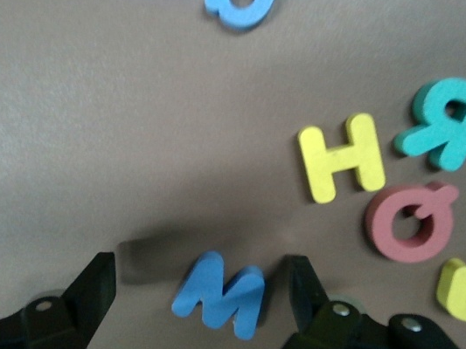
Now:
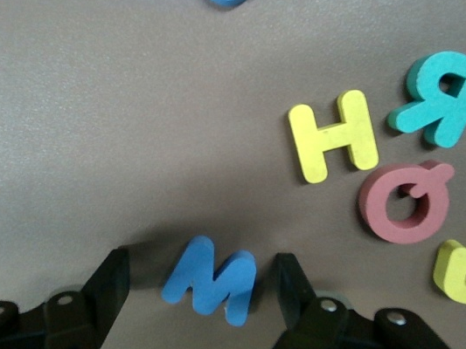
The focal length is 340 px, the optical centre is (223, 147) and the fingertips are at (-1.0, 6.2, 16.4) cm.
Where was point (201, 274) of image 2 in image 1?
[211, 289]
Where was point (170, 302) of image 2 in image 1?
[181, 315]
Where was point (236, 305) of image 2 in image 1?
[245, 319]
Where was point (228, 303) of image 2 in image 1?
[237, 317]
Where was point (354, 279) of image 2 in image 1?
[360, 294]
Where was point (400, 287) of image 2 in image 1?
[404, 304]
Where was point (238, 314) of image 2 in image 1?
[246, 328]
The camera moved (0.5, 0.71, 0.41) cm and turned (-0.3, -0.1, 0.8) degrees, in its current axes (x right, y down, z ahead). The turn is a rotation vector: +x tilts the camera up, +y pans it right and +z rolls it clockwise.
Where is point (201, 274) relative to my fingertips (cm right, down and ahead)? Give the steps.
Match in image 1: (211, 289)
Lens distortion: small
Without the rotation = (211, 289) rotated by (0.3, 0.1, -0.8) degrees = (214, 287)
Disparity in x = 214 - 201 = 13 px
Pixels from centre = 214 - 223 = -9 px
Depth = (focal length × move right - pixels from centre × move ahead) / disparity = (340 × 0.5 - (-9) × 0.41) / 13 = (170 - (-3.69)) / 13 = 173.69 / 13 = 13.4 cm
Right of the camera = (x - centre x) × depth / focal length = (201 - 223) × 13.4 / 340 = -0.9 cm
Down from the camera = (y - centre y) × depth / focal length = (274 - 147) × 13.4 / 340 = 5.0 cm
From the fingertips = (right, down, depth) - fingertips = (-0.9, 5.0, 13.4) - (-1.0, 6.2, 16.4) = (0.1, -1.2, -3.0) cm
Between the fingers? maybe
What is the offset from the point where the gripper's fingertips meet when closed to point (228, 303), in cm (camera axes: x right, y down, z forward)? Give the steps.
Match in image 1: (237, 317)
Lens distortion: small
Without the rotation = (237, 317) rotated by (0.3, 0.1, -0.8) degrees = (240, 315)
Disparity in x = 240 - 228 = 12 px
Pixels from centre = 240 - 223 = 17 px
Depth = (focal length × move right - pixels from centre × move ahead) / disparity = (340 × 0.5 - 17 × 0.41) / 12 = (170 - 6.97) / 12 = 163.03 / 12 = 13.6 cm
Right of the camera = (x - centre x) × depth / focal length = (228 - 223) × 13.6 / 340 = 0.2 cm
Down from the camera = (y - centre y) × depth / focal length = (303 - 147) × 13.6 / 340 = 6.2 cm
From the fingertips = (right, down, depth) - fingertips = (0.2, 6.2, 13.6) - (-1.0, 6.2, 16.4) = (1.2, 0.0, -2.8) cm
Between the fingers? maybe
